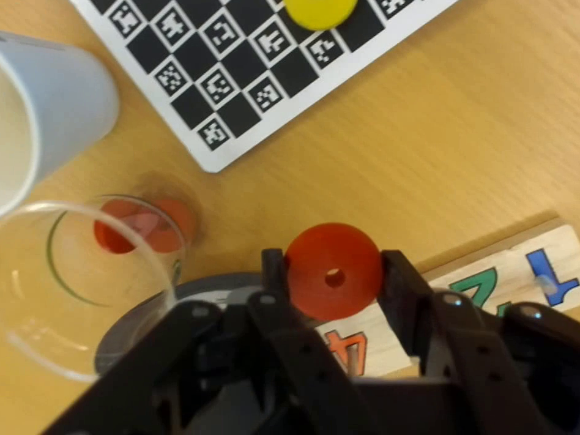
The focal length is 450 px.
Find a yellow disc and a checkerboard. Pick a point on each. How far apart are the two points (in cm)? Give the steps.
Yellow disc: pixel (319, 11), depth ~ 22.0 cm
Checkerboard: pixel (229, 68), depth ~ 25.1 cm
Offset across the image ~ 4.9 cm
Depth offset = 25.1 - 22.0 = 3.1 cm
Total distance = sqrt(offset across the image**2 + depth offset**2) = sqrt(4.9**2 + 3.1**2) = 5.8 cm
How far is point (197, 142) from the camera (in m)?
0.273
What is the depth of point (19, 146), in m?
0.269
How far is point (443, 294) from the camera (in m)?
0.129
